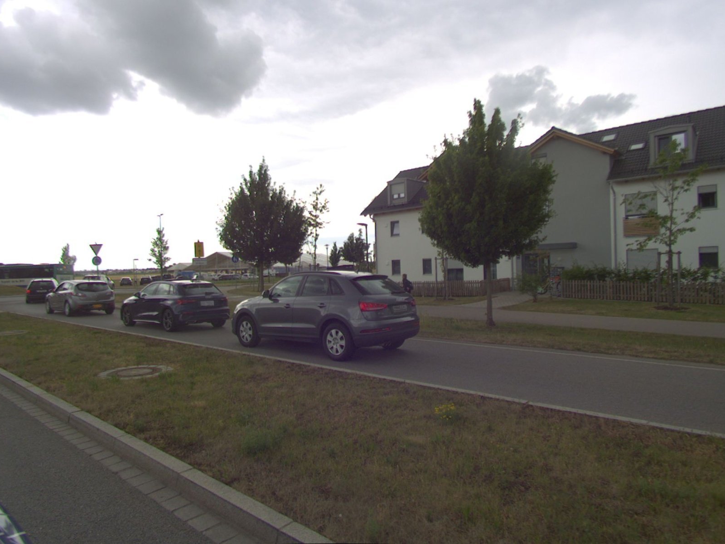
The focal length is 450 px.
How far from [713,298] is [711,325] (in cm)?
659

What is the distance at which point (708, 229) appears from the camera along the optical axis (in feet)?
74.6

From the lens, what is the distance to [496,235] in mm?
13083

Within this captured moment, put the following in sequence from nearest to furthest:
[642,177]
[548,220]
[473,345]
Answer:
[473,345]
[548,220]
[642,177]

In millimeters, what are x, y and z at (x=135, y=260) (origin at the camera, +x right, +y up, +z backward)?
(-28685, 1358, -55660)

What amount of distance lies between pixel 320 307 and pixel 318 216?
22.4 metres

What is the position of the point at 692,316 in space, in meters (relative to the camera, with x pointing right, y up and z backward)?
(11.25, -1.47, -16.13)

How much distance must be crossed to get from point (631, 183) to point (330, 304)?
2280 centimetres

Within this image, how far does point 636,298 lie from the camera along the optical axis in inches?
834

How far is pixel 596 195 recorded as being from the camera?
2567 centimetres

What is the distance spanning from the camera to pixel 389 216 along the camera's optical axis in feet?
114

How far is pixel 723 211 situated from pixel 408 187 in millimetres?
18098

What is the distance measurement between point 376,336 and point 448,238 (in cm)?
773

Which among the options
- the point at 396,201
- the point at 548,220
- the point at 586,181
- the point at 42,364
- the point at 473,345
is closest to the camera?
the point at 42,364

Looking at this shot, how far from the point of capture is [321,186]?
30472 mm

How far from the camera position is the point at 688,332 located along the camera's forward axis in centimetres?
1318

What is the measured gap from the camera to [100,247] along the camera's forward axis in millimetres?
28184

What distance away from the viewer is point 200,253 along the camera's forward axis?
18.9 metres

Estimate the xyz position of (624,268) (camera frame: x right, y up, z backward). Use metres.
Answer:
(13.92, 0.20, -24.94)

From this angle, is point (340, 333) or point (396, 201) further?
point (396, 201)

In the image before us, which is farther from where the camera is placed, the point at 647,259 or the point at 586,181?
the point at 586,181

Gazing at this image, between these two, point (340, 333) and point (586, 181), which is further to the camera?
point (586, 181)

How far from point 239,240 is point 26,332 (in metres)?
10.5
